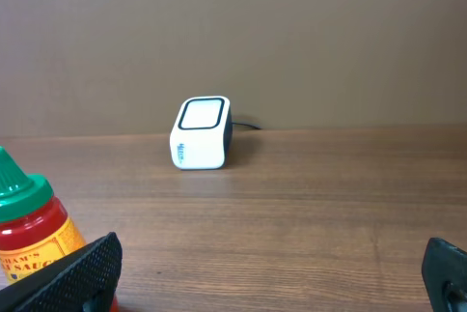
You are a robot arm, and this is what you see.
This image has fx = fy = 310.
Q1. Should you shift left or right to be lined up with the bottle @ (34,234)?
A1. Left.

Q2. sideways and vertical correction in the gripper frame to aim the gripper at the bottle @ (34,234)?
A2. 157 mm left, then 71 mm down.

